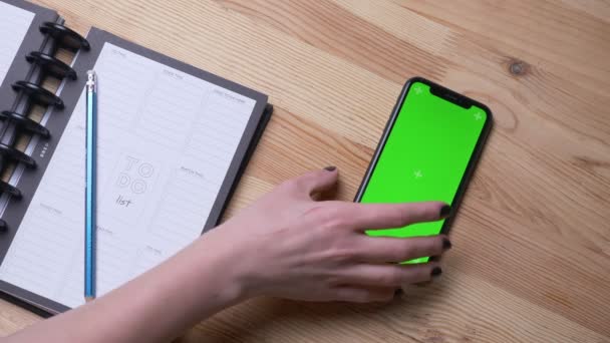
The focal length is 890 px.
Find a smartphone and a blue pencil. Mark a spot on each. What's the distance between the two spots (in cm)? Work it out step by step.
Smartphone: pixel (425, 153), depth ≈ 74.2 cm
Blue pencil: pixel (90, 189), depth ≈ 73.2 cm
Offset in the image plane ≈ 27.9 cm
Depth offset = 74.2 − 73.2 = 1.0 cm
Distance = √(offset in the image plane² + depth offset²) = √(27.9² + 1.0²) = 27.9 cm
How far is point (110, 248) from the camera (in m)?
0.730
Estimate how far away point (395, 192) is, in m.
0.739
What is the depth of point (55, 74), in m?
0.758
